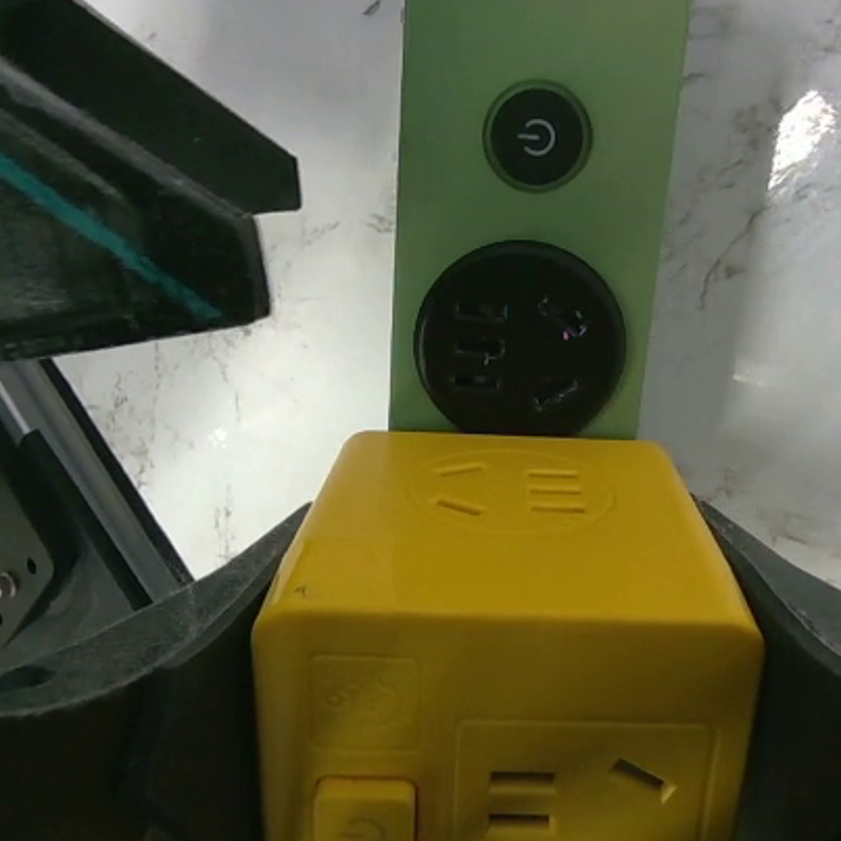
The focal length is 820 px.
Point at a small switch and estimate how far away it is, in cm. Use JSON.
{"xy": [362, 814], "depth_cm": 9.2}
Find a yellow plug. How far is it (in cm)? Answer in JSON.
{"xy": [510, 645], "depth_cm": 9.1}
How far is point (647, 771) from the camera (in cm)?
9.4
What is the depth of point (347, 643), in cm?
9.0
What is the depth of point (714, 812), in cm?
9.5
